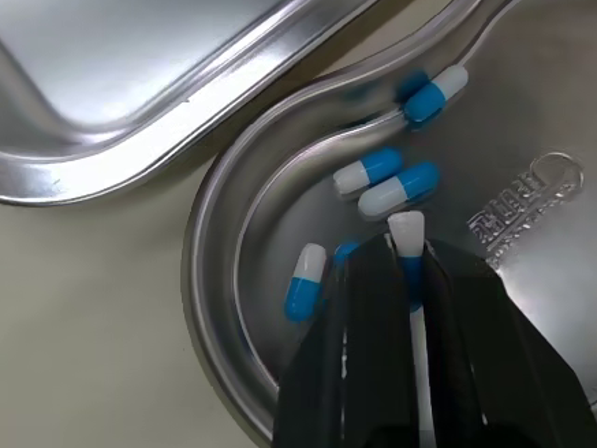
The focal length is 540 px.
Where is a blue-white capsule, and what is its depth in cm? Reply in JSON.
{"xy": [303, 292], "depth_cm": 13.8}
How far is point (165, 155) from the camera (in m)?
0.13
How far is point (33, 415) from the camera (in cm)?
14.2
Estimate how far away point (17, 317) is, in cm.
14.8
